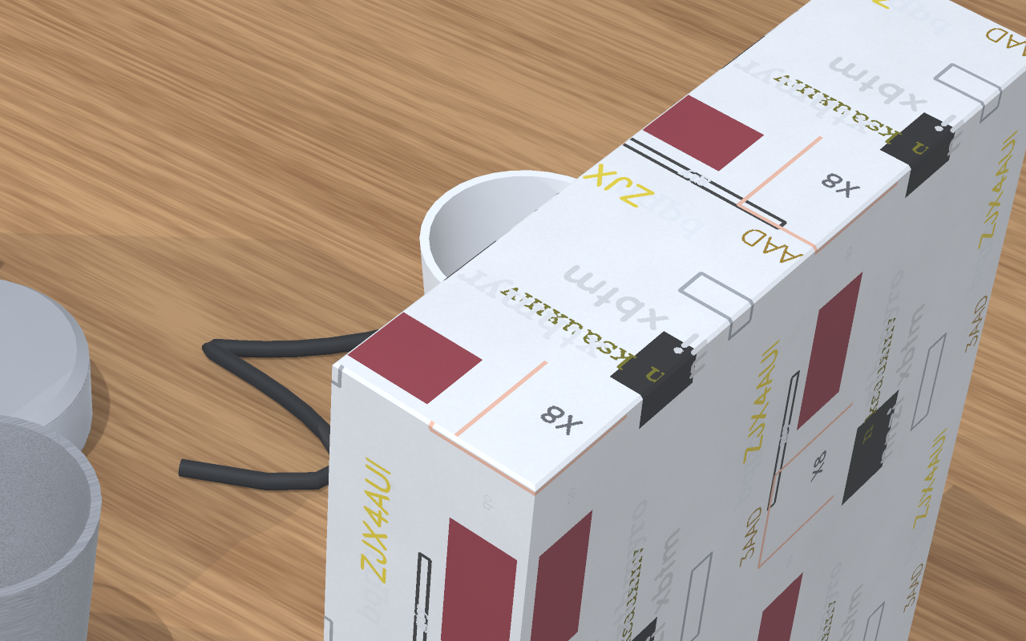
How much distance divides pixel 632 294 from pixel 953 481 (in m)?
0.385

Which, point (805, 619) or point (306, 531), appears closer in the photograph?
point (805, 619)

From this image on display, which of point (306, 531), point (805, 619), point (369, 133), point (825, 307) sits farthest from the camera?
point (369, 133)

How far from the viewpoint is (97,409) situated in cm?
98.5

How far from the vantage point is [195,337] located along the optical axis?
101.4 cm

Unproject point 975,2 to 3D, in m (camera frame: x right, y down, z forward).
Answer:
(0.194, -0.134, 1.197)

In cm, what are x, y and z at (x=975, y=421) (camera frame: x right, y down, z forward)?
(16.4, 3.6, 100.9)

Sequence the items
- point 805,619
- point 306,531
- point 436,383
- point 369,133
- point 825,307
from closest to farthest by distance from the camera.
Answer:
point 436,383
point 825,307
point 805,619
point 306,531
point 369,133

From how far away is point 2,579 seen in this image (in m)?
0.869

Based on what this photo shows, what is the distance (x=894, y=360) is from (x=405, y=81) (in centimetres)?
44.4

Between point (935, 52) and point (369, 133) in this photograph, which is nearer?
point (935, 52)

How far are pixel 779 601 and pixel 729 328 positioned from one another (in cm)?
13.9

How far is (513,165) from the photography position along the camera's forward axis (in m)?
1.098

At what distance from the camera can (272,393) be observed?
0.990 m

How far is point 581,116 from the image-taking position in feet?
3.683

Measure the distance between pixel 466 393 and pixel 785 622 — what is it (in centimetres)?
18.5

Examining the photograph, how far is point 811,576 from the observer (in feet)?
2.470

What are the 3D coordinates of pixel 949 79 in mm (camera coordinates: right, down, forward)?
(106, -59, 693)

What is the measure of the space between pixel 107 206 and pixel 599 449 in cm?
50.1

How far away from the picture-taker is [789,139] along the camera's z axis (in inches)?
26.44

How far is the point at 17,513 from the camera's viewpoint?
85.2cm

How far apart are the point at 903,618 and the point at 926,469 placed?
2.76 inches
